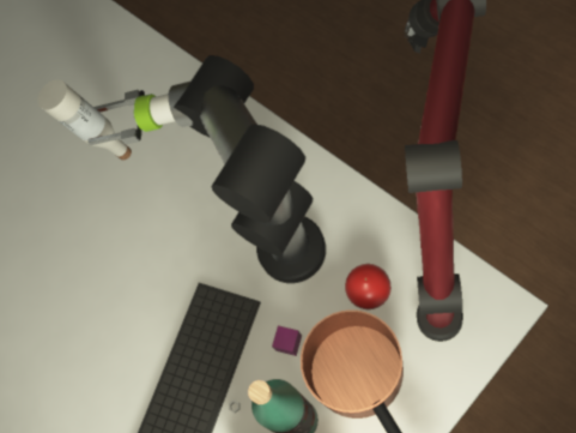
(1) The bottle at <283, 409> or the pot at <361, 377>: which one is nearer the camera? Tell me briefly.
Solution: Should be the bottle.
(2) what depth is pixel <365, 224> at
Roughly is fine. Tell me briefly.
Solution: Close to 1.4 m.
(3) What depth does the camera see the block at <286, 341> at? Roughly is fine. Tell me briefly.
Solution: Roughly 1.3 m from the viewpoint.
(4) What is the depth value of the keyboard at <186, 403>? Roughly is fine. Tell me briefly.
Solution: Depth: 1.3 m.
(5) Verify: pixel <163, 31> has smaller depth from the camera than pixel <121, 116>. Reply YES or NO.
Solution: NO.
